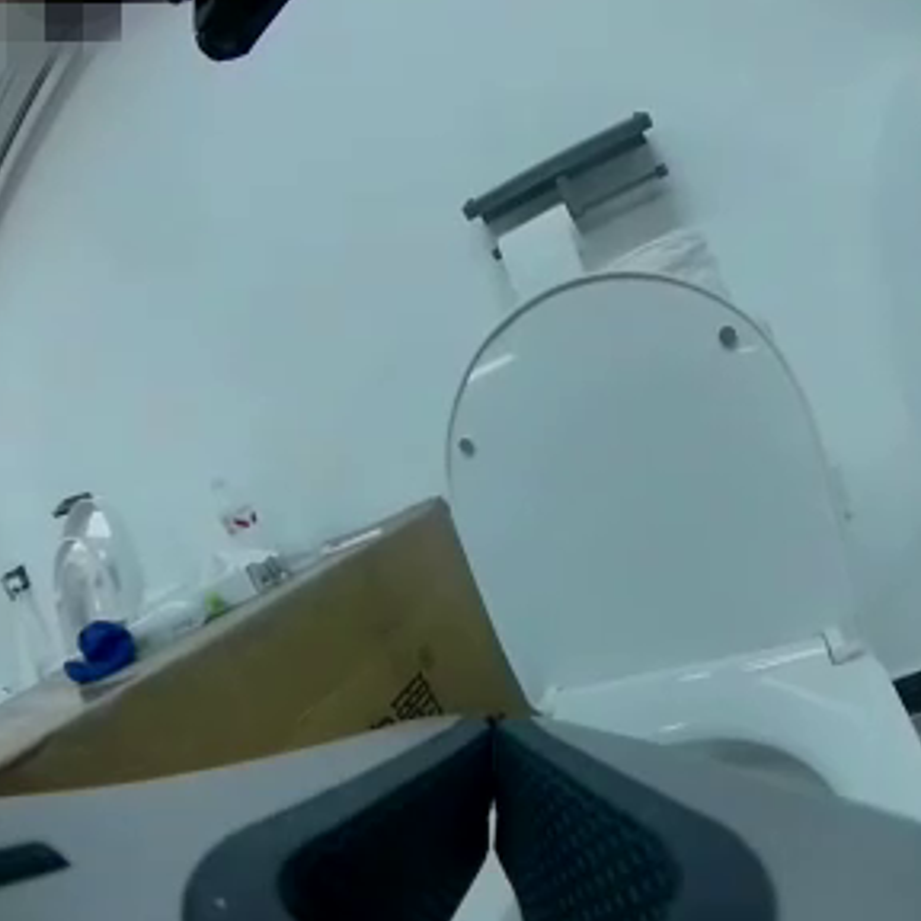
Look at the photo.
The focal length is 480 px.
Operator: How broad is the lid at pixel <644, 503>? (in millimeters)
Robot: 355 millimeters
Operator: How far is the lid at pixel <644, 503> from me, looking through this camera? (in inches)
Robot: 17.2 inches
